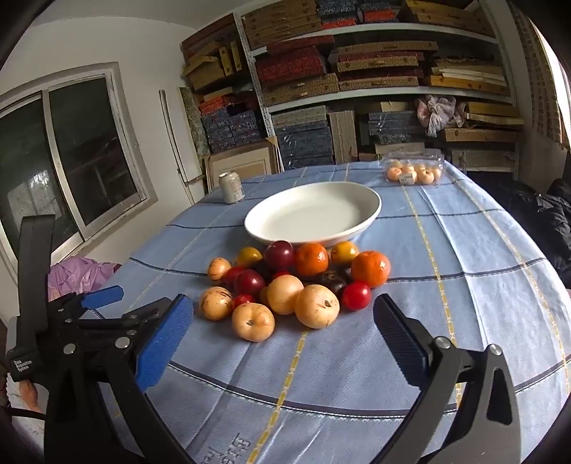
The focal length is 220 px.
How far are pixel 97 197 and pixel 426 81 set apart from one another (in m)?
2.24

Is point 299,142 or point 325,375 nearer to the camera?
point 325,375

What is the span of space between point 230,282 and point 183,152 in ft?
5.38

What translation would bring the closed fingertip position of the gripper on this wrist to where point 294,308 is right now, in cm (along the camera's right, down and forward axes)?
(1.3, 4.6, 10.9)

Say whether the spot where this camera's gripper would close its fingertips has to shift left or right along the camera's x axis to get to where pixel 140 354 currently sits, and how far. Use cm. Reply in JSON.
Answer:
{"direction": "left", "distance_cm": 5.0}

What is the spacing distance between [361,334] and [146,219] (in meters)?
1.57

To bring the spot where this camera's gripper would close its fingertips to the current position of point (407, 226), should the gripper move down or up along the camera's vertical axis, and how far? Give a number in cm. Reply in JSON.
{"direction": "up", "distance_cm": 5.1}

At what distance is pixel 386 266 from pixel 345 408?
169 millimetres

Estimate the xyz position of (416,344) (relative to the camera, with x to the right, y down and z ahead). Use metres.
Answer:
(0.051, 0.041, 0.064)

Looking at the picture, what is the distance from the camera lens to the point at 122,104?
3.475 feet

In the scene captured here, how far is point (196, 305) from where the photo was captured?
1.029 ft

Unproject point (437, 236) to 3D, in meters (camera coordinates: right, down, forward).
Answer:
(0.267, 0.002, 0.309)

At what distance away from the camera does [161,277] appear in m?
0.40

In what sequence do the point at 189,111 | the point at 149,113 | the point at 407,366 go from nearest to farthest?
the point at 407,366 < the point at 149,113 < the point at 189,111

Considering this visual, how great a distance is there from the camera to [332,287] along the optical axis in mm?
251

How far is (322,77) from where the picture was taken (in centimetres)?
112.5

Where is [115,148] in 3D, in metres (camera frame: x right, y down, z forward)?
(-1.148, -0.594, 1.099)

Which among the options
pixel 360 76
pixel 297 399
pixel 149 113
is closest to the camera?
pixel 297 399

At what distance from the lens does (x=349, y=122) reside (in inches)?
48.85

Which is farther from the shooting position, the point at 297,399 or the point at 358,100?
the point at 358,100

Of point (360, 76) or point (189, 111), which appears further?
point (189, 111)

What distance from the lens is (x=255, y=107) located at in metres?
1.37

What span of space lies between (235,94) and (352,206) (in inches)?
60.81

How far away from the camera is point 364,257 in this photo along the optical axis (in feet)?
0.83

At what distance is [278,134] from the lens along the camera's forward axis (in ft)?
4.68

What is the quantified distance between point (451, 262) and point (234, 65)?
1.74m

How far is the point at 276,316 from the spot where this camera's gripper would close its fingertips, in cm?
16.2
